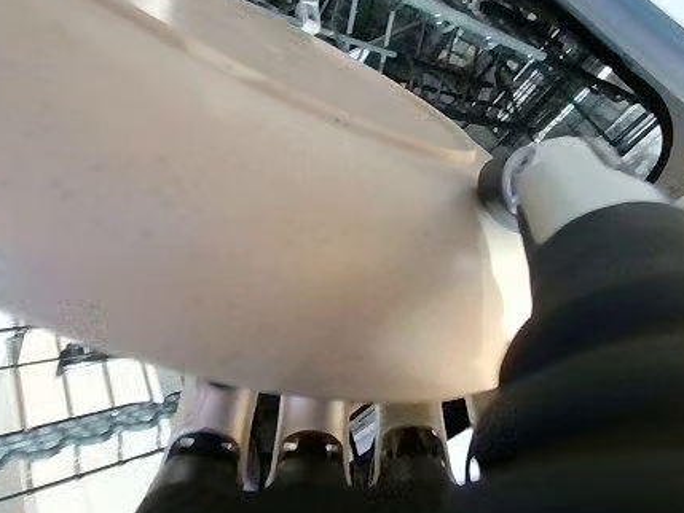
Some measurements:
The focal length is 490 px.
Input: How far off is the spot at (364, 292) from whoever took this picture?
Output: The spot at (364, 292) sits about 85 mm away.
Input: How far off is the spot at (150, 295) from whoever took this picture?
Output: The spot at (150, 295) sits about 77 mm away.
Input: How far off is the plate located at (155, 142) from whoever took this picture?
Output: The plate located at (155, 142) sits about 73 mm away.
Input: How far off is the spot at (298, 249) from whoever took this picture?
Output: The spot at (298, 249) sits about 80 mm away.
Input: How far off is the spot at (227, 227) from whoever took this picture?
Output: The spot at (227, 227) sits about 76 mm away.
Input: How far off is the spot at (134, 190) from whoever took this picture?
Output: The spot at (134, 190) sits about 73 mm away.
